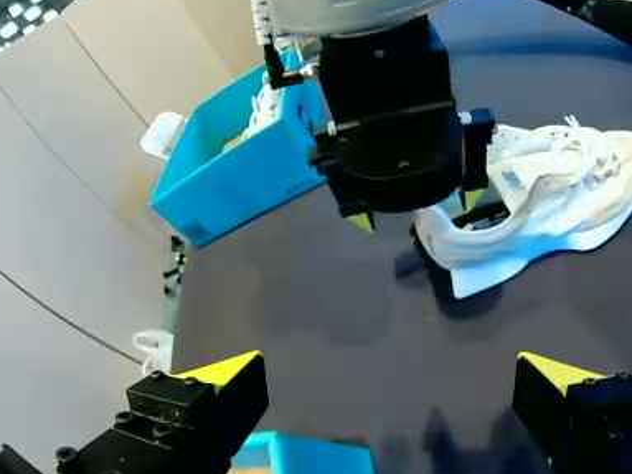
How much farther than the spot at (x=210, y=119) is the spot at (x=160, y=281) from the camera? The depth gap between the spot at (x=210, y=119) and the farther spot at (x=160, y=281) is 121.1 centimeters.
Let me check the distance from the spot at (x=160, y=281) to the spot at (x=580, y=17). distance from the spot at (x=160, y=281) to the spot at (x=580, y=17) is roughly 258.1 centimeters
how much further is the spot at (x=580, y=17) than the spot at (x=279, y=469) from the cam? Relative to the spot at (x=279, y=469), the spot at (x=580, y=17) is further back by 66.2 centimeters.
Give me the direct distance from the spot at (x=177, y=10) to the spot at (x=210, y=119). A string stretched from the spot at (x=177, y=10) to the spot at (x=210, y=119) would measure 211.8 centimeters.
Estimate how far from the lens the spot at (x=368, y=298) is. By my estimate, the spot at (x=368, y=298) is 40.4 centimeters from the camera.
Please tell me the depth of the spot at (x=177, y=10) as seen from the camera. In this image, the depth of the spot at (x=177, y=10) is roughly 216.2 centimeters.
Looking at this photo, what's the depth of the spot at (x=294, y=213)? The camera sees the spot at (x=294, y=213) at a depth of 57.2 centimeters.
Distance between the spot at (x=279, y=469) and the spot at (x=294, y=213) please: A string stretched from the spot at (x=279, y=469) to the spot at (x=294, y=213) would measure 42.5 centimeters.
